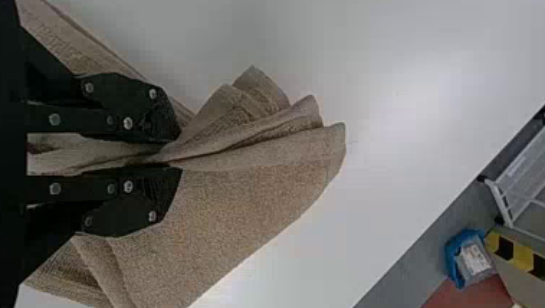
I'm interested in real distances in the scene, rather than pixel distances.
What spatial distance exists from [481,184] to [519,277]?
2.077 ft

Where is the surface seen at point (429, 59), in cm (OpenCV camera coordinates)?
(16.9, -10.2, 32.7)

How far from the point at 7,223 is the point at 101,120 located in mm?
56

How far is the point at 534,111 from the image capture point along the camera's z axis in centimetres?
41.3

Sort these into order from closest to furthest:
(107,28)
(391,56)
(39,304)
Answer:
(107,28), (39,304), (391,56)

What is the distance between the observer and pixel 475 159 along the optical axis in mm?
395

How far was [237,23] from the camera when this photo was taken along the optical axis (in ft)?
0.826

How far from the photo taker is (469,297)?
77.14 inches

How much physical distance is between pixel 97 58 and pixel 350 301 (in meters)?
0.367

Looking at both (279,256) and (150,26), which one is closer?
(150,26)

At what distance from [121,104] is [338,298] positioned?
13.01 inches

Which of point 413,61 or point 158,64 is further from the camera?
point 413,61

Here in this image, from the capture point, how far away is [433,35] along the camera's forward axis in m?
0.321

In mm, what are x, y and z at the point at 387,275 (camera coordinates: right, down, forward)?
(611, 645, 1622)

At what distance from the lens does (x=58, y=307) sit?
0.859 ft

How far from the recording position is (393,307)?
1709 millimetres

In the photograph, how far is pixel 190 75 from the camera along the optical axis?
250mm

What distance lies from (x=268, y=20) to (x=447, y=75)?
220mm

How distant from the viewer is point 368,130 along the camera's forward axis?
1.063 feet

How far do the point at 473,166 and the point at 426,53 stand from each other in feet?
0.578

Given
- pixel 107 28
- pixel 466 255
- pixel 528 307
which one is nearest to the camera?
pixel 107 28

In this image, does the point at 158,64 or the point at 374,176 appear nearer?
the point at 158,64

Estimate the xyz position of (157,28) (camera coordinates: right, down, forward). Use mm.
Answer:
(-85, -93, 234)
